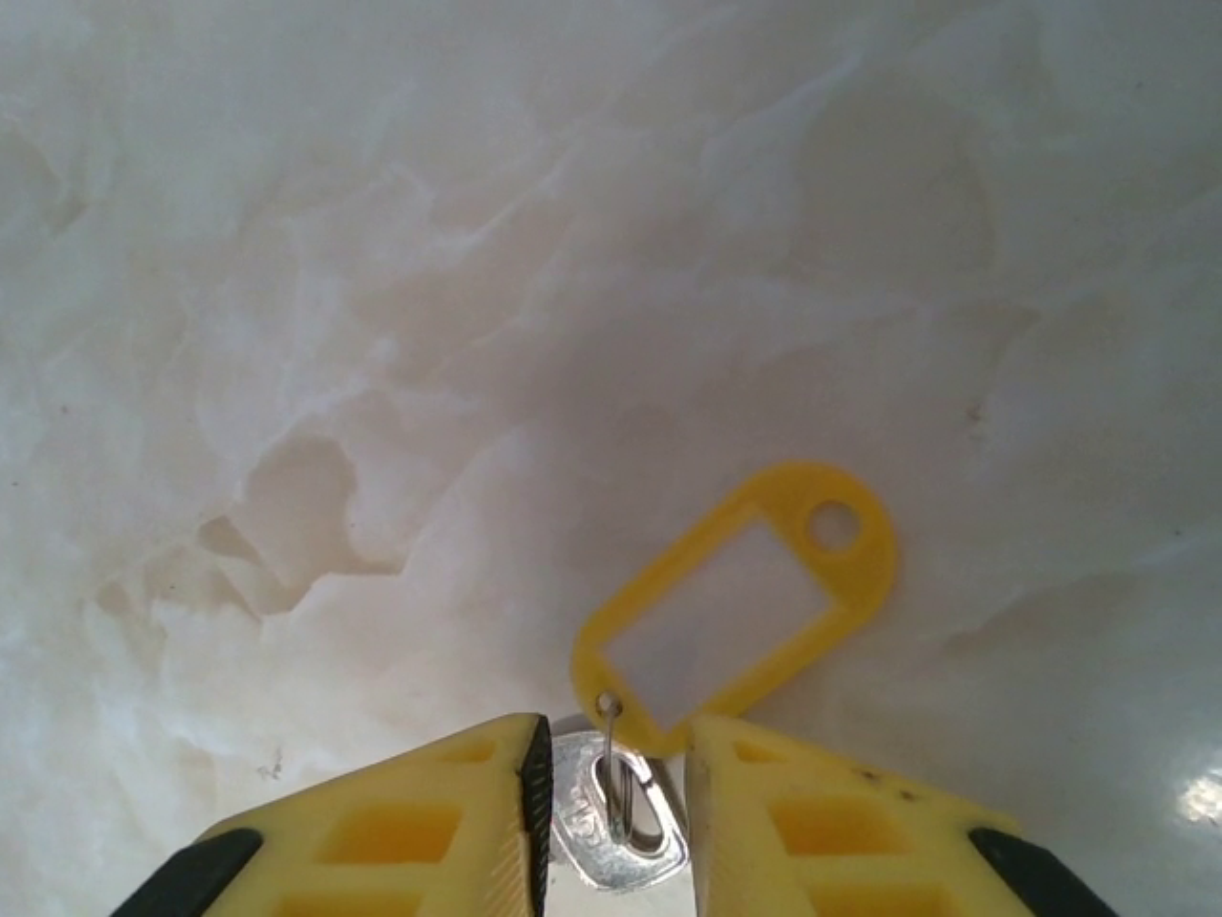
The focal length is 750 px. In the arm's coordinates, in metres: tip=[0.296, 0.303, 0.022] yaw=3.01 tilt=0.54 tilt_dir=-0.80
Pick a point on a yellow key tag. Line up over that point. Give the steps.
Yellow key tag: at (736, 608)
Spot straight below the gripper: (651, 713)
Offset right in the picture ≈ 0.011 m
Offset up in the picture ≈ 0.016 m
Picture right, in the arm's axes = (cos(yaw), sin(yaw)) = (cos(3.01), sin(3.01)) = (-0.991, 0.131)
Picture up, in the arm's axes = (-sin(yaw), cos(yaw)) = (-0.131, -0.991)
Move = offset right · picture right + offset up · picture up = 0.011 · (-0.991, 0.131) + 0.016 · (-0.131, -0.991) = (-0.013, -0.014) m
Target = tip + move = (0.296, 0.303) + (-0.013, -0.014) = (0.283, 0.289) m
Length of the move = √((-0.013)² + (-0.014)²) = 0.019 m
Lined up before moving (within 0.02 m)? 0.019 < 0.02, so yes
